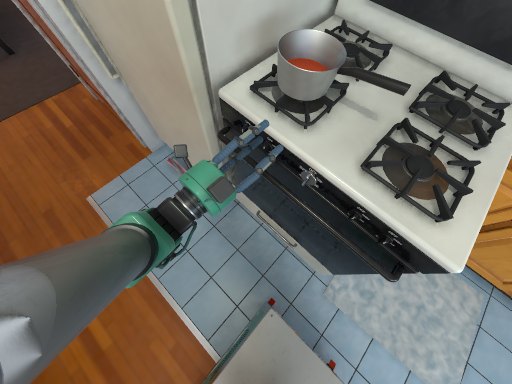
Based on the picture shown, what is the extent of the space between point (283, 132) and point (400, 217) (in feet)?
1.140

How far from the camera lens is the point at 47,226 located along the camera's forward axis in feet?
4.138

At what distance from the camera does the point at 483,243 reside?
1008 mm

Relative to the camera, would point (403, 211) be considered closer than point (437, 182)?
Yes

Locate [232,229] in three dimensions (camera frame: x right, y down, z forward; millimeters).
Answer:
(-160, 255, 1308)

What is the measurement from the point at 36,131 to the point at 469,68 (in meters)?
2.638

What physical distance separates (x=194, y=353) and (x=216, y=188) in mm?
1167

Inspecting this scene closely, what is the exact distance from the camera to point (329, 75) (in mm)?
454

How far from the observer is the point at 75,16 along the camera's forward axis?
772 millimetres

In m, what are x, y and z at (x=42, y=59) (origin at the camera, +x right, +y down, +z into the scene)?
(-2.095, -1.300, 1.885)

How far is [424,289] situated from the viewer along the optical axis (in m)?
1.205

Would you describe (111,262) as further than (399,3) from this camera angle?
No

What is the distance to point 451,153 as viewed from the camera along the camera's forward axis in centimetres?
50.2

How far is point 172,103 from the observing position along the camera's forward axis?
72.9 cm

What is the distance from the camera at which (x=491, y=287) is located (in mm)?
1237

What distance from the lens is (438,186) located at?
43.5 centimetres

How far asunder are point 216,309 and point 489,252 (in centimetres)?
150.6

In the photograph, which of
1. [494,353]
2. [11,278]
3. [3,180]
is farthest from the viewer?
[3,180]

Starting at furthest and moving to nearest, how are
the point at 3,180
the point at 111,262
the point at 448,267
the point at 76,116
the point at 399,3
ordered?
the point at 76,116, the point at 3,180, the point at 399,3, the point at 448,267, the point at 111,262

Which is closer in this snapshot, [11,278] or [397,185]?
[11,278]

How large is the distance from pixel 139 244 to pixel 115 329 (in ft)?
4.201

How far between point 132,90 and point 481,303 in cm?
241.3

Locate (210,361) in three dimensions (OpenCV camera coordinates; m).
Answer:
(-0.242, 0.903, 1.023)
